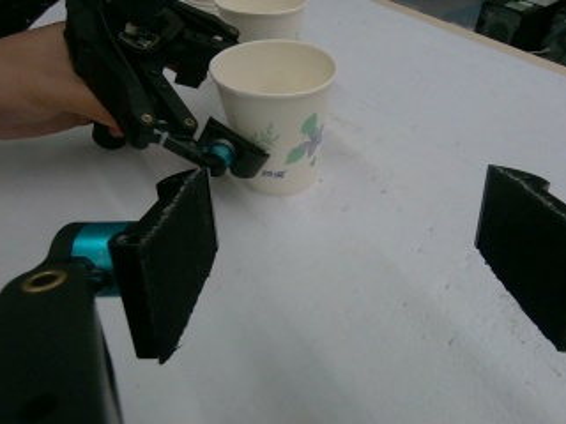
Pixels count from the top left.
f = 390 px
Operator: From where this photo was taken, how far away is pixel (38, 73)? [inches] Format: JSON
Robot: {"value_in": 9.0}
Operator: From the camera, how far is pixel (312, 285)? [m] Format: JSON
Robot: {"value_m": 0.214}
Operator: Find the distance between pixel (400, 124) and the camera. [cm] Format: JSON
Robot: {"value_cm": 31.8}
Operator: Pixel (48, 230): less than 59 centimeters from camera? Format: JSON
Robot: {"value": true}
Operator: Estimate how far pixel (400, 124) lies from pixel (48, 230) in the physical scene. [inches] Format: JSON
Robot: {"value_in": 10.5}
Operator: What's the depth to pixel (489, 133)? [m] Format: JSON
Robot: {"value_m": 0.306}
